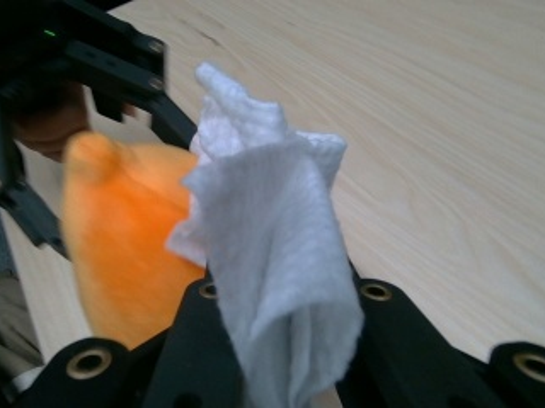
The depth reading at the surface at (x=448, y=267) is 0.225m.
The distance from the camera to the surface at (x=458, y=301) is 0.212m.
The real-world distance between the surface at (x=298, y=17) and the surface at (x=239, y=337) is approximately 0.433m.
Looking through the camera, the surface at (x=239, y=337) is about 0.060m away.
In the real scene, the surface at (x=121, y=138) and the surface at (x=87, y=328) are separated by 0.175m, point to point.
